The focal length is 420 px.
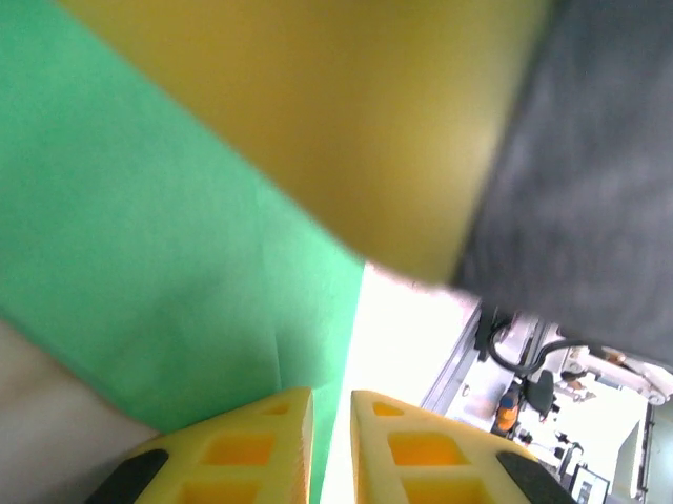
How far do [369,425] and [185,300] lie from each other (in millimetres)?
38

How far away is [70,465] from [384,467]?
0.144 feet

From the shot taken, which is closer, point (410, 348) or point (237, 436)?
point (237, 436)

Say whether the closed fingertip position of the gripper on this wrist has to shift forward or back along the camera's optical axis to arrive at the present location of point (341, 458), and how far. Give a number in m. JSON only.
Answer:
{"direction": "forward", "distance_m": 0.052}

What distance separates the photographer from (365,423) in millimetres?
73

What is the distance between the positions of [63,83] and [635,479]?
299.2 cm

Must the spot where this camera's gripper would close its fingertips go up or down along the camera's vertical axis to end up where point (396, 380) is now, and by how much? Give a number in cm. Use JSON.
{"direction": "down", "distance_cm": 1.9}

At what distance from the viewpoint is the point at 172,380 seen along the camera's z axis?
0.213 ft

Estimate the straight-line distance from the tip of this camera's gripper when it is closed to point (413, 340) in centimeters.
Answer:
8.9

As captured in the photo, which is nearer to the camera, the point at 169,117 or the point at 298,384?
the point at 169,117

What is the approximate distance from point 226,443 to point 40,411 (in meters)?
0.029

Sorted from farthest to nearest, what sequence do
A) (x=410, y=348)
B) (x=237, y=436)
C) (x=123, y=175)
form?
1. (x=410, y=348)
2. (x=237, y=436)
3. (x=123, y=175)

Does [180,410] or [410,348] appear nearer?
[180,410]

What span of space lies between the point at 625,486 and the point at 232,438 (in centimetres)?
292.9

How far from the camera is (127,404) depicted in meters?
0.060

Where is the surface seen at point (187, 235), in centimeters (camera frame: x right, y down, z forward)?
(-2.0, -0.3, 5.8)

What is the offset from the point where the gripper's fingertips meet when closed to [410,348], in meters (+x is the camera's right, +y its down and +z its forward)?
(0.034, 0.005, 0.082)

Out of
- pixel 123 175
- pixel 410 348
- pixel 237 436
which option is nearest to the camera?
pixel 123 175

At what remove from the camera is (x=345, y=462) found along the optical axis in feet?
0.495

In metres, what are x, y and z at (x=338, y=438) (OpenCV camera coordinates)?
(0.003, 0.061, 0.137)

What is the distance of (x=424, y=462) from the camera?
2.89 inches

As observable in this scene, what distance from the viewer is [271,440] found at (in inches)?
2.71

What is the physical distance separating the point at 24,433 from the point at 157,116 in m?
0.042

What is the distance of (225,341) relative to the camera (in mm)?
70

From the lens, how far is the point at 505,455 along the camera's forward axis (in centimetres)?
6.3

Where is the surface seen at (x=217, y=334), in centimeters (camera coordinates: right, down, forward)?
(-1.9, 1.3, 6.8)

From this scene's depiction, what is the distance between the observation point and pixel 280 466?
0.060 m
